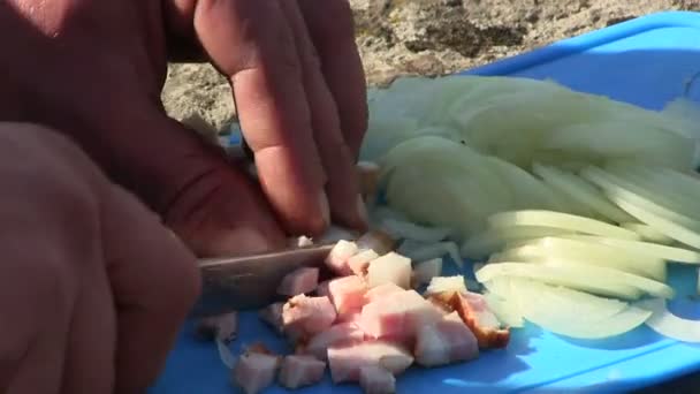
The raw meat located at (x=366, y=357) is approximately 11 millimeters in width.
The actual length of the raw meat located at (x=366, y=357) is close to 25 millimeters.
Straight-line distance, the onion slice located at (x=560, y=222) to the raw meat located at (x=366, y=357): 95 millimeters.
